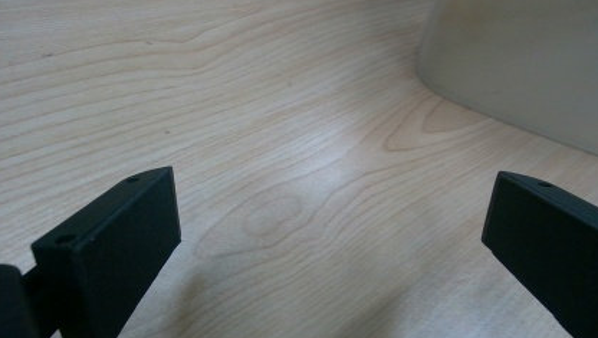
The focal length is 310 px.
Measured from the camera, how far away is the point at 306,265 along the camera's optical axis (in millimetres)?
114

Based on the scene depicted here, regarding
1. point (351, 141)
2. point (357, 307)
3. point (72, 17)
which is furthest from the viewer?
point (72, 17)

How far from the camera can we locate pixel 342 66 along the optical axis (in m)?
0.19

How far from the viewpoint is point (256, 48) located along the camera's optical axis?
18.6 cm

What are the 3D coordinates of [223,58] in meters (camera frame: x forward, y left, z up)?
(0.176, 0.043, 0.063)

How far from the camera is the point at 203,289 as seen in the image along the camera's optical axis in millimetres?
105

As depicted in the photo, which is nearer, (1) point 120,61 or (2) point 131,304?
(2) point 131,304

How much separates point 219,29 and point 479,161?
16.7cm

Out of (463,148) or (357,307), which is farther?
(463,148)

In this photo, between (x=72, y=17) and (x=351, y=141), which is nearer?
(x=351, y=141)

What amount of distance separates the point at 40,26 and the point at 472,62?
234 millimetres

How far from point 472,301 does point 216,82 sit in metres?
0.15

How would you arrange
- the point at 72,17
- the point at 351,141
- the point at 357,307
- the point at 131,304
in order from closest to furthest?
the point at 131,304 → the point at 357,307 → the point at 351,141 → the point at 72,17

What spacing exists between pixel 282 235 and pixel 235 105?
7.2cm

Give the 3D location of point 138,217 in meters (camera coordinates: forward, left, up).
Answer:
(0.069, 0.036, -0.011)

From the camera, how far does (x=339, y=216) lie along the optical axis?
12.7 centimetres

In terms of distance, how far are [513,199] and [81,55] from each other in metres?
0.20

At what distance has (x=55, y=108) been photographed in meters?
0.14

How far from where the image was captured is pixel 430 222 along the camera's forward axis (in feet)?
0.43

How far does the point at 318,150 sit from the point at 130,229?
0.09 m

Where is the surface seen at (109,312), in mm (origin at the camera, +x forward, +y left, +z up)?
(60, 37, -28)

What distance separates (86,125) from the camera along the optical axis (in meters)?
0.14

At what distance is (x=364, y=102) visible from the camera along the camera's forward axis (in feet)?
0.56
